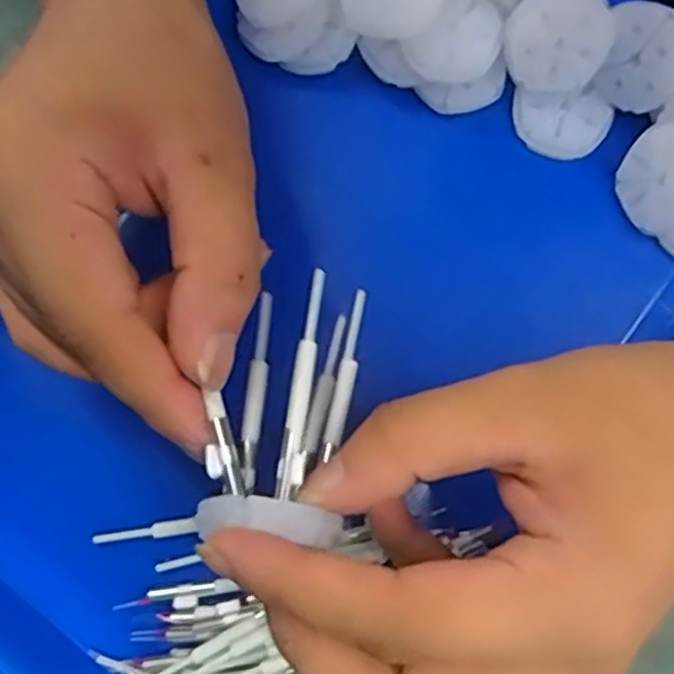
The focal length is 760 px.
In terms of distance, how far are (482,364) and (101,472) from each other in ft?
0.528

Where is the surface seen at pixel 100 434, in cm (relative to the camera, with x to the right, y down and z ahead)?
(-8.9, 3.7, 28.9)

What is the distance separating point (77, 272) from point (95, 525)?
12.5cm

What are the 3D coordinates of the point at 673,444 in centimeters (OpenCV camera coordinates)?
(8.6, 2.8, 18.9)

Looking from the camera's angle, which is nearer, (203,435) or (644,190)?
(203,435)

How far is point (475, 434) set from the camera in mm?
182

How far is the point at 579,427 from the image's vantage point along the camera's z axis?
0.609ft

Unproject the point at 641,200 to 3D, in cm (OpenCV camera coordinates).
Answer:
(11.5, -5.1, 28.5)

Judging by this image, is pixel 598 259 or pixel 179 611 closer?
pixel 179 611

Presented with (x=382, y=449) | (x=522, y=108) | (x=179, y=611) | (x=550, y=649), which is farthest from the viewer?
(x=522, y=108)

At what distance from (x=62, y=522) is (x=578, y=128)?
0.244m

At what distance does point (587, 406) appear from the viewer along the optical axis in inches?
7.53

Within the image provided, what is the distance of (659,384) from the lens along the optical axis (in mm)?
200

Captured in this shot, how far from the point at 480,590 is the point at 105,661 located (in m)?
0.155

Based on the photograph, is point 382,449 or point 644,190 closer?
point 382,449

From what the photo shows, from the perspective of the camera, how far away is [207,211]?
0.202m

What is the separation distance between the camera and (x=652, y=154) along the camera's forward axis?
0.281m

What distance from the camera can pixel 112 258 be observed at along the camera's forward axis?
0.189 metres

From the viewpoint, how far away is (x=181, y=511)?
10.72 inches

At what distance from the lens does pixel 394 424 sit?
7.39 inches

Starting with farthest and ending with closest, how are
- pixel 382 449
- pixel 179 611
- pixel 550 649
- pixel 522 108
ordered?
pixel 522 108 → pixel 179 611 → pixel 382 449 → pixel 550 649

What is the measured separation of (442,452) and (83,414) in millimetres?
162

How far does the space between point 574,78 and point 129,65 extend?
0.172 m
